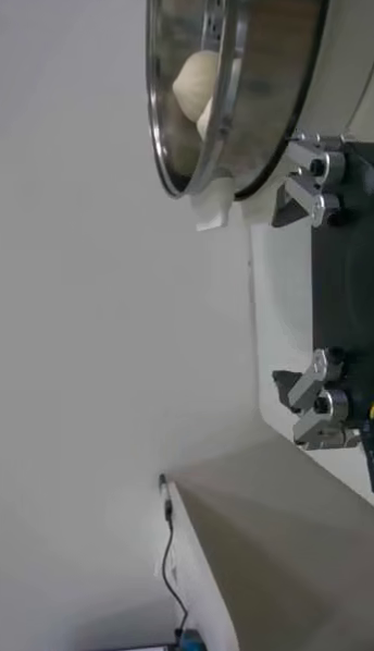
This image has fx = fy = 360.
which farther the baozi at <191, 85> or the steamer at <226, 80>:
the baozi
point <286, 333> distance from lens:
610 millimeters
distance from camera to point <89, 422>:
670 millimeters
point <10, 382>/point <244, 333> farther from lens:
point <244, 333>
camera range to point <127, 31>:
608 millimeters
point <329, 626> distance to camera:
835 millimeters
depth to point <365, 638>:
864 millimeters
